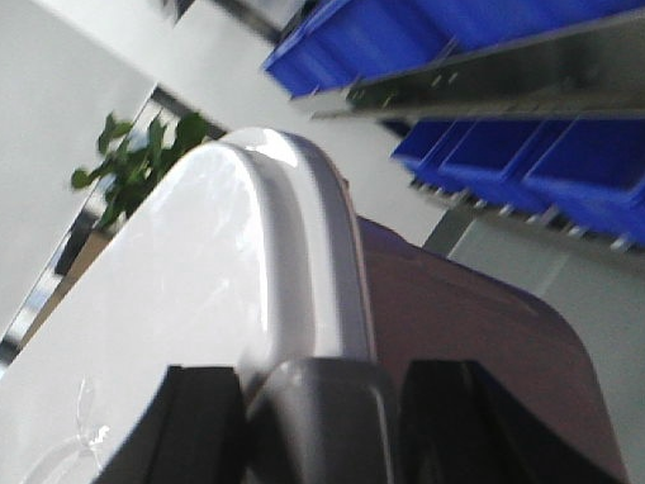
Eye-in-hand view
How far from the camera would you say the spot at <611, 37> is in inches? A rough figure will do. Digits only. 22
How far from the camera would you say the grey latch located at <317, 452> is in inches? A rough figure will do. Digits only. 4
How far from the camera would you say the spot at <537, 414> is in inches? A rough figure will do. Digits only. 8
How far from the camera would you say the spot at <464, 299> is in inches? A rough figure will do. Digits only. 8
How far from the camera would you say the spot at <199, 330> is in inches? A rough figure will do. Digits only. 7
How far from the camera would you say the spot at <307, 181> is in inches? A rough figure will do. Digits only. 6
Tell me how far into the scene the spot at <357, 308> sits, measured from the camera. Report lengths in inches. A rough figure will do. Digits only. 5
